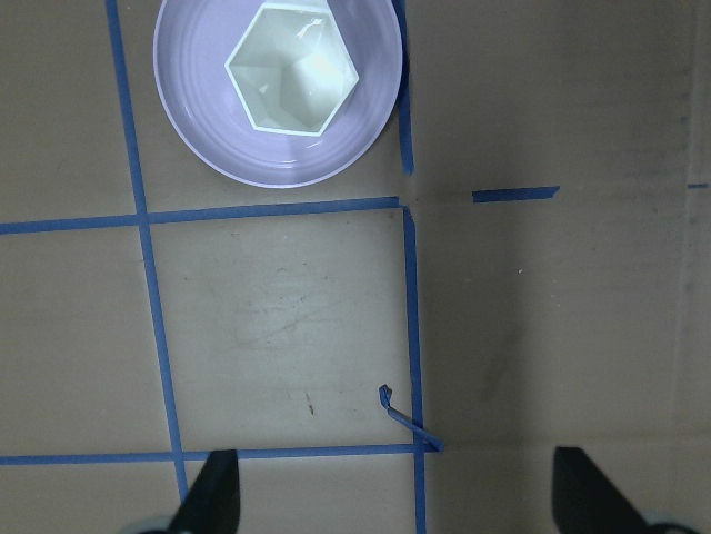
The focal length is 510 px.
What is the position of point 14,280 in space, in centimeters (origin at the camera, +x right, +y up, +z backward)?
(-32.7, -1.4, -48.5)

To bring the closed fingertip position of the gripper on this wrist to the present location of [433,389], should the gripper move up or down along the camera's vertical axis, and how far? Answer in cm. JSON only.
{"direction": "down", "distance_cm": 5.9}

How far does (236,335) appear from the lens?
0.487 metres

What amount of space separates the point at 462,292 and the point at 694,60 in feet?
0.881

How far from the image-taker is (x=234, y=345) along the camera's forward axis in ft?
1.606

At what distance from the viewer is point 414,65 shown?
0.428 m

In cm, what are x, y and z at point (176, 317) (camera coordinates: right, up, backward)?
(-17.4, -4.8, -48.6)

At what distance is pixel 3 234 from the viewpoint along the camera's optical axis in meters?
0.476

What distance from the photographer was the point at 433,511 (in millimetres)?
518

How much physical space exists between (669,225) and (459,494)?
0.321m

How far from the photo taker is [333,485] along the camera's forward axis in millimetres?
517

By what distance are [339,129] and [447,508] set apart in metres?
0.384

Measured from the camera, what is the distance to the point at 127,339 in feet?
1.615

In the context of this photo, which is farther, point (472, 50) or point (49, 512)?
point (49, 512)

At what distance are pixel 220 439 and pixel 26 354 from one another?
8.14 inches

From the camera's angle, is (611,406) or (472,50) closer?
(472,50)

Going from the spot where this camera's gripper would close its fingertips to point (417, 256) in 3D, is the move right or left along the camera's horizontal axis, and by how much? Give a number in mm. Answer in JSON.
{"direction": "right", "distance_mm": 39}

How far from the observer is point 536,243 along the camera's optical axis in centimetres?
45.6

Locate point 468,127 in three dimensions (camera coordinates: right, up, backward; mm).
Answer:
(92, 118, -438)

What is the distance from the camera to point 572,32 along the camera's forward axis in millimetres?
418

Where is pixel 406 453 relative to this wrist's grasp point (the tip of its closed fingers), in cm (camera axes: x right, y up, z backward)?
(3.3, -12.5, -34.5)

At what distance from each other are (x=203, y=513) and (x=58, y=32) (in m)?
0.467

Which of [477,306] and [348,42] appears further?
[477,306]

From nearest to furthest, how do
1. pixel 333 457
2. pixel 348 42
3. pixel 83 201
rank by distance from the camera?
pixel 348 42 → pixel 83 201 → pixel 333 457

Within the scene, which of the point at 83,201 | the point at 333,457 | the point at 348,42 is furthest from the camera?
the point at 333,457

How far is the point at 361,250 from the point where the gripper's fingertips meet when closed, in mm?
313

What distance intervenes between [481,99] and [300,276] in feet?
0.723
